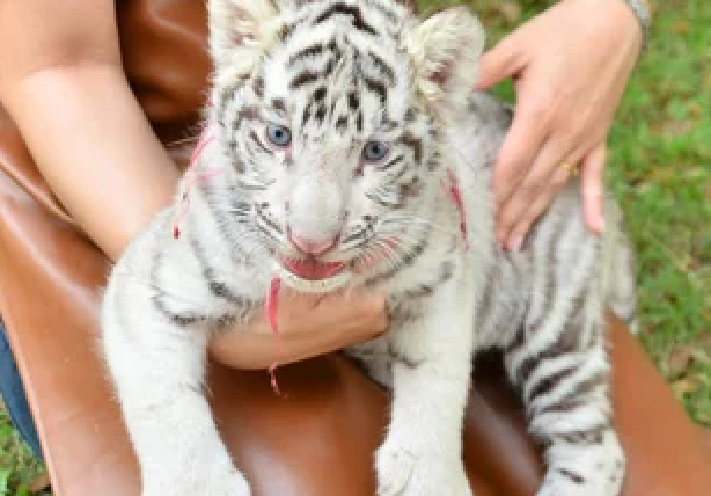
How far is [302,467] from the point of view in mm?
2195

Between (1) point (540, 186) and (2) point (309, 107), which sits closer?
(2) point (309, 107)

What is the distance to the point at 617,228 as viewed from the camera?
312cm

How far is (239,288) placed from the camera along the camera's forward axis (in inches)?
85.2

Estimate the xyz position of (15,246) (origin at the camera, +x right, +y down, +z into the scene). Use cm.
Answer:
(-62, 0, 240)

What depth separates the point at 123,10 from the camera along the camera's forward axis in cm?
248

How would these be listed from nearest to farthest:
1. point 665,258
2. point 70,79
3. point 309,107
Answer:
1. point 309,107
2. point 70,79
3. point 665,258

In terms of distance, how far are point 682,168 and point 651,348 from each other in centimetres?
92

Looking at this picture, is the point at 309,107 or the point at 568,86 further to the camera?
the point at 568,86

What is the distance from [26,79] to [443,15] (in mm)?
774

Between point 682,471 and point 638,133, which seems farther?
point 638,133

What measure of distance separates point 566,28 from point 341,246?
96 centimetres

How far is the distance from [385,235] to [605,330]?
867 millimetres

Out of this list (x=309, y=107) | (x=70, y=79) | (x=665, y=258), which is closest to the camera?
(x=309, y=107)

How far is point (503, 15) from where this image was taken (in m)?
4.96

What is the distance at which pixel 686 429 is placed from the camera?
2.66 metres

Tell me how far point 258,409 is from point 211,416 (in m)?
0.10

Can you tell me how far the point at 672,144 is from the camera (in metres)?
4.38

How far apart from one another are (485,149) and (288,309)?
68 centimetres

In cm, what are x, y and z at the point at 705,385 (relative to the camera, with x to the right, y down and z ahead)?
(93, 37, 358)

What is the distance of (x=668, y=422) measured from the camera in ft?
8.65

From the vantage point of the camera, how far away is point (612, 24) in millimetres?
2706

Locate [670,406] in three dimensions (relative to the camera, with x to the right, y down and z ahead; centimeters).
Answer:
(63, 32, 268)
